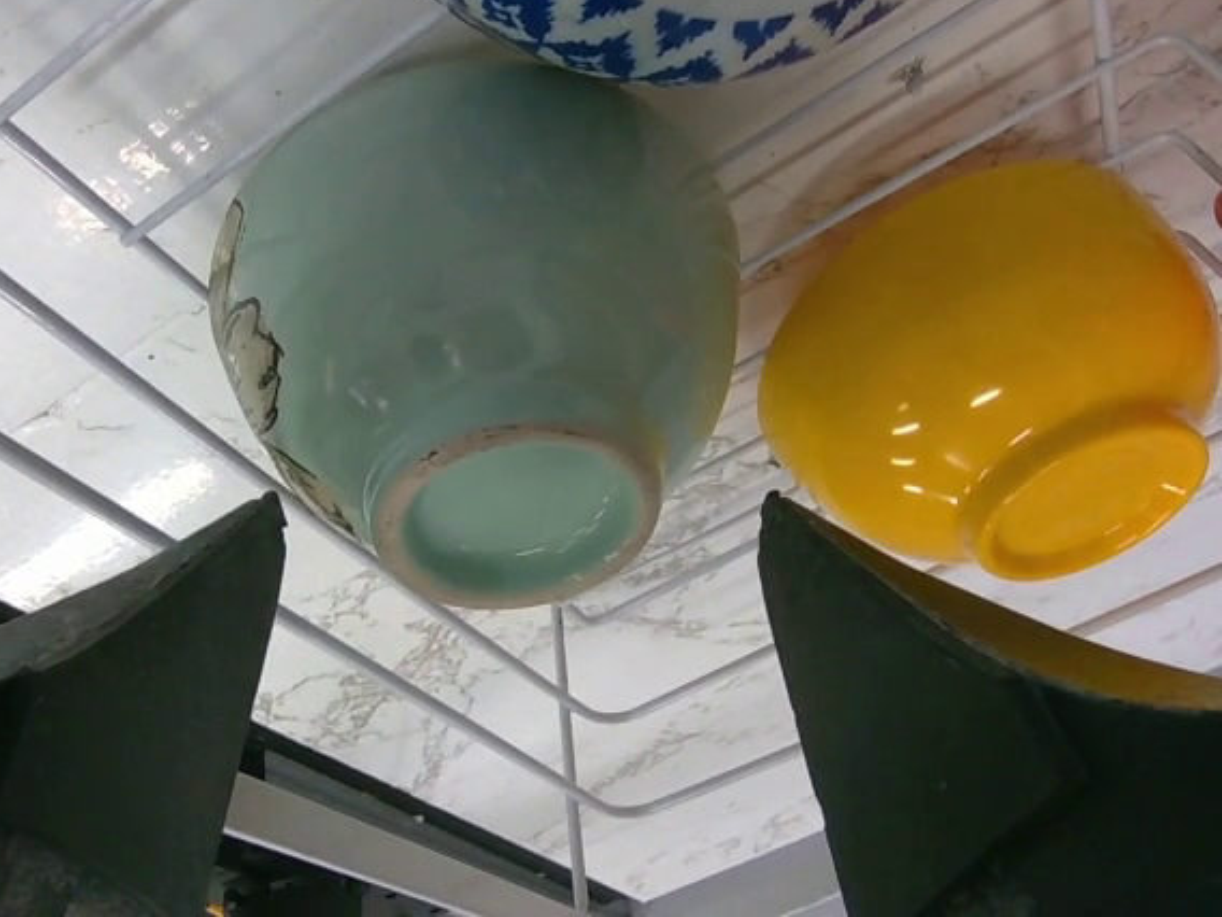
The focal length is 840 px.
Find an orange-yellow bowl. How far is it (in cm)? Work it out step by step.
Location: (990, 384)
Edges: (864, 233), (1158, 527)
Size in pixels = √((1158 − 864)² + (527 − 233)²) = 416 px
True size ≈ 9.5 cm
Depth = focal length × true size ÷ size in pixels = 840 × 9.5 ÷ 416 = 19.2 cm
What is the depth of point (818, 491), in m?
0.221
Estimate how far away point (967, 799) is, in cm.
8.0
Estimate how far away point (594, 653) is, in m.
0.343
